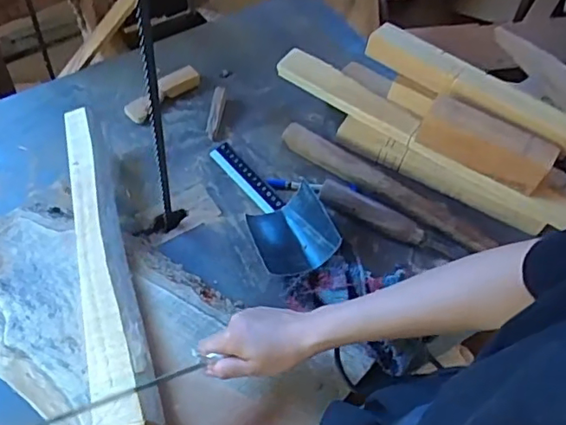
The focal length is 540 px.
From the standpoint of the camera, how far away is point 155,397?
20.42 inches

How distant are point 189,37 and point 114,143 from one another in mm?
244

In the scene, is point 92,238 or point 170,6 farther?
point 170,6

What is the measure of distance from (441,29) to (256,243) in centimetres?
144.7

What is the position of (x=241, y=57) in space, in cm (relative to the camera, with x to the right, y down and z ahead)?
(-6.9, -24.5, 88.3)

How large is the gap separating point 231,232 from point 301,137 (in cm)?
16.9

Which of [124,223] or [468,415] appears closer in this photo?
[468,415]

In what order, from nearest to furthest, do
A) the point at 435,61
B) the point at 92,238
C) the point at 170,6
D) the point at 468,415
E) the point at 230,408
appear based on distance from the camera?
the point at 468,415
the point at 230,408
the point at 92,238
the point at 435,61
the point at 170,6

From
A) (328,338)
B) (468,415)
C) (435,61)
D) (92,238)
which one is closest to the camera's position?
(468,415)

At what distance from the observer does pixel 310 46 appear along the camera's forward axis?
89.8 cm

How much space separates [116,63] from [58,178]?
0.837 ft

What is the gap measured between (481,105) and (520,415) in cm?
54.3

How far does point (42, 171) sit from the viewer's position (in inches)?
28.89

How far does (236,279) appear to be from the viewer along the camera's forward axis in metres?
0.667

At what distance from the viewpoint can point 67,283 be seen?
60.8 centimetres

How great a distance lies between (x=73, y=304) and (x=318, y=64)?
0.483m

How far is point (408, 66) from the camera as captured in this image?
76.9cm

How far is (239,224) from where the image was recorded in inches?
28.03

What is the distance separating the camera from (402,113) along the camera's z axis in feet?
2.571

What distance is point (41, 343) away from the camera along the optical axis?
56.5 cm

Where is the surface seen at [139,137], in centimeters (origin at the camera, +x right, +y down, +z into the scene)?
(-21.1, -11.0, 78.9)

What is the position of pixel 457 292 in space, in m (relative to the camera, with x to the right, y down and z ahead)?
(0.141, 0.066, 0.461)

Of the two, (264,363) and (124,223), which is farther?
(124,223)
